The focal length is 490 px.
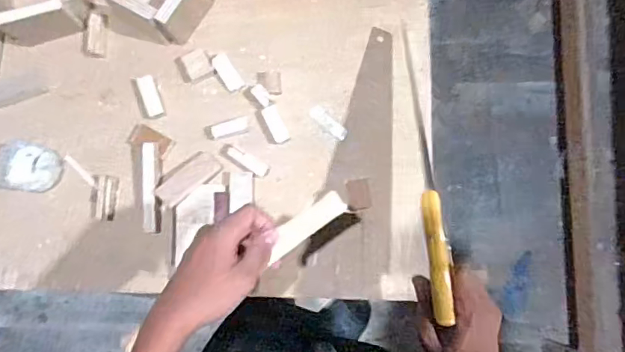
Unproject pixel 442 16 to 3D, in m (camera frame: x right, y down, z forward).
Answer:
(0.403, -0.500, 1.524)

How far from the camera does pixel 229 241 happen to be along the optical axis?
1.493ft

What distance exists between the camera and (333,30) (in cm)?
72.4

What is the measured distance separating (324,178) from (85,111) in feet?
1.177

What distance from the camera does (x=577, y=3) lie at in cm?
132.1

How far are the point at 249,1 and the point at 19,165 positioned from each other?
40.4 centimetres

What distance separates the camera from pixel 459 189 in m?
1.482

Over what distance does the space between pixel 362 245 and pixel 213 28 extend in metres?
0.380

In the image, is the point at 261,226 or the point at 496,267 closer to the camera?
the point at 261,226

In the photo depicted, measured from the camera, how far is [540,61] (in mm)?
1475

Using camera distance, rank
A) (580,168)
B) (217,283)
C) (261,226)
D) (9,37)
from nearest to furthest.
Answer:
1. (217,283)
2. (261,226)
3. (9,37)
4. (580,168)

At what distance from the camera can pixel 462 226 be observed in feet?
4.869

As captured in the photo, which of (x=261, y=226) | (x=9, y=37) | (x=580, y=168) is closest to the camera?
(x=261, y=226)

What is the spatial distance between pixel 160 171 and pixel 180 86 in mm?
127

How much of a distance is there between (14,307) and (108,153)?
928 mm

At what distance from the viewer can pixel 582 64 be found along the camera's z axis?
51.65 inches

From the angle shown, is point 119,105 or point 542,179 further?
point 542,179

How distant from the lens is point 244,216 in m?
0.475

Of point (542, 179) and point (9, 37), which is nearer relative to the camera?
point (9, 37)

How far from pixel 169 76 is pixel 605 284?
4.168 feet

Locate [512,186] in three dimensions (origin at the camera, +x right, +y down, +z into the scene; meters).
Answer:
(0.582, 0.028, 1.464)

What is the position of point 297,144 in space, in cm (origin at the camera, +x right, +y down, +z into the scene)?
(-2.1, -4.5, 68.7)

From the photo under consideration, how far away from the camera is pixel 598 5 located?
1447mm
